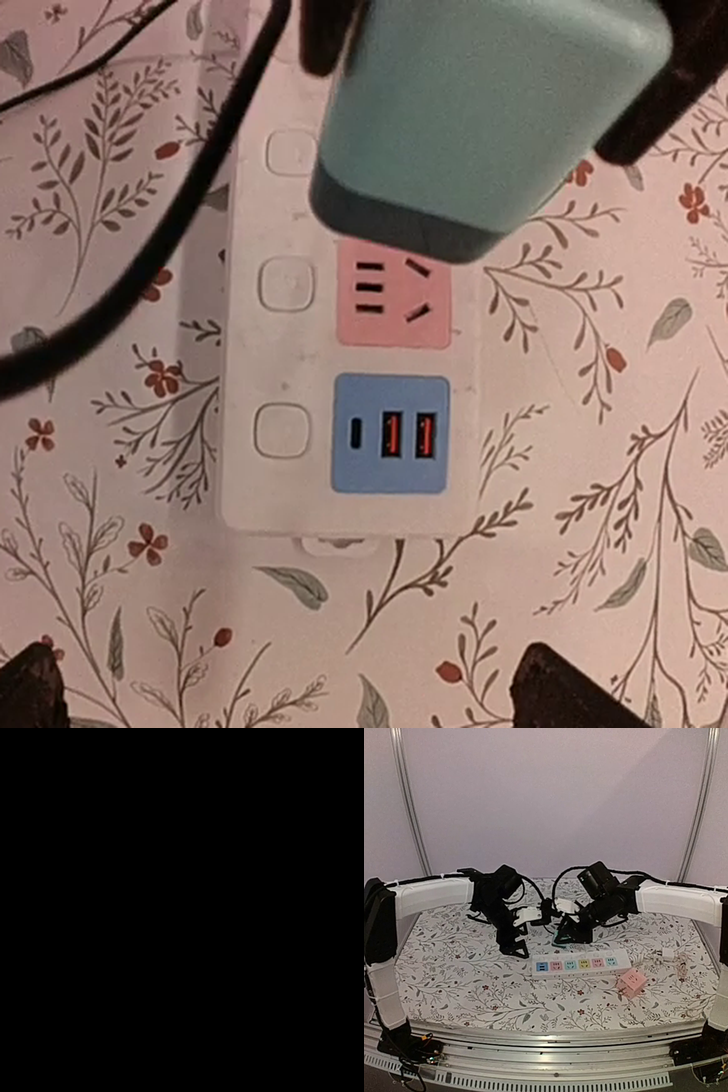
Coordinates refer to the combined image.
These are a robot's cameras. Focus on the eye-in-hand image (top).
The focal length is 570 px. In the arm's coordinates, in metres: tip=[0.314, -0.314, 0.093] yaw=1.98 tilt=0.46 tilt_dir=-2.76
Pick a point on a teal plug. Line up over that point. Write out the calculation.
Teal plug: at (492, 117)
Spot straight below the gripper: (284, 554)
Offset right in the picture ≈ 0.018 m
Offset up in the picture ≈ 0.076 m
Picture right, in the arm's axes = (cos(yaw), sin(yaw)) = (cos(1.98), sin(1.98)) = (-0.398, 0.917)
Picture up, in the arm's axes = (-sin(yaw), cos(yaw)) = (-0.917, -0.398)
Move = offset right × picture right + offset up × picture up = 0.018 × (-0.398, 0.917) + 0.076 × (-0.917, -0.398) = (-0.077, -0.014) m
New position = tip + move = (0.314, -0.314) + (-0.077, -0.014) = (0.237, -0.328) m
Length of the move = √((-0.077)² + (-0.014)²) = 0.078 m
Lined up before the move (within 0.02 m)? 0.078 ≥ 0.02, so no
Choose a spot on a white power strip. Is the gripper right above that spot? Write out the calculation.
White power strip: at (283, 357)
Spot straight below the gripper: (284, 554)
Offset right in the picture ≈ -0.001 m
Offset up in the picture ≈ 0.065 m
Picture right, in the arm's axes = (cos(yaw), sin(yaw)) = (cos(1.98), sin(1.98)) = (-0.398, 0.917)
Picture up, in the arm's axes = (-sin(yaw), cos(yaw)) = (-0.917, -0.398)
Move = offset right × picture right + offset up × picture up = -0.001 × (-0.398, 0.917) + 0.065 × (-0.917, -0.398) = (-0.059, -0.027) m
New position = tip + move = (0.314, -0.314) + (-0.059, -0.027) = (0.255, -0.341) m
Length of the move = √((-0.059)² + (-0.027)²) = 0.065 m
Lined up (within 0.02 m)? 0.065 ≥ 0.02, so no
